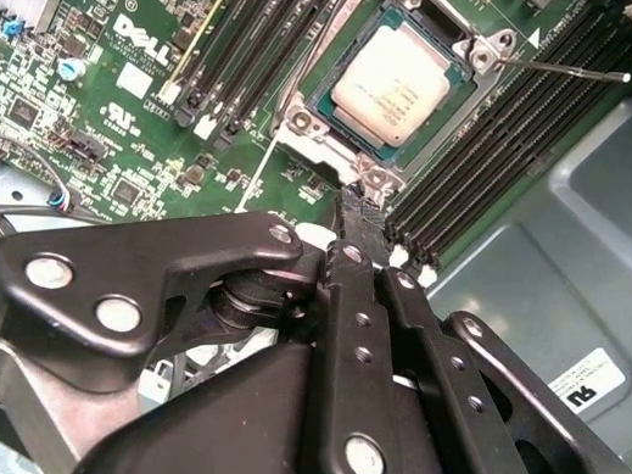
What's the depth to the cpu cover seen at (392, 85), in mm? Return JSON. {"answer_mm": 215}
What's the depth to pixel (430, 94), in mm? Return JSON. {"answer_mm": 217}
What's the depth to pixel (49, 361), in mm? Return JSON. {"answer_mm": 65}
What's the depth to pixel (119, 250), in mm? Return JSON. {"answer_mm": 81}
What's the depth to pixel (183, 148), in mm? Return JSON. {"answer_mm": 237}
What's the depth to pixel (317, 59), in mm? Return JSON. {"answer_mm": 216}
